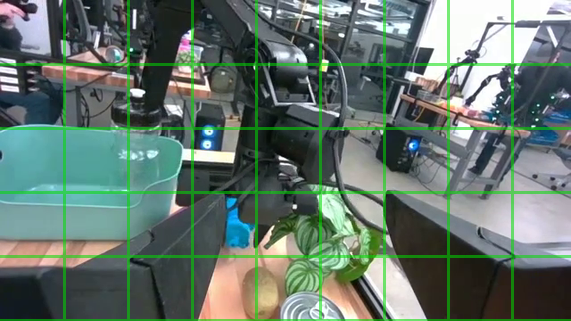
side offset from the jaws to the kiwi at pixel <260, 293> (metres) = left by 0.042
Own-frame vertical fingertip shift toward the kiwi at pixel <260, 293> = down
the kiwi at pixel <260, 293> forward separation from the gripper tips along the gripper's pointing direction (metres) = 0.196
